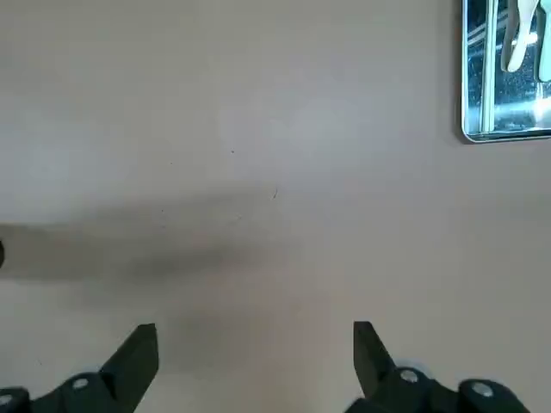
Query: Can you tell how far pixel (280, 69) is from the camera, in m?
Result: 0.534 metres.
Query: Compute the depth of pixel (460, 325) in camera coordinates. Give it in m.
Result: 0.602 metres.
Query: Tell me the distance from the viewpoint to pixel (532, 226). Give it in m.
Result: 0.577 metres.
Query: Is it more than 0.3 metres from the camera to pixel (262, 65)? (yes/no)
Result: Yes.
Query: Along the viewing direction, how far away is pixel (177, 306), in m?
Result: 0.589 metres.
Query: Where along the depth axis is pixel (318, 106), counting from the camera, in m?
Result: 0.543 metres.
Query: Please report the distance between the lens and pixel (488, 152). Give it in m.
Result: 0.557 metres.
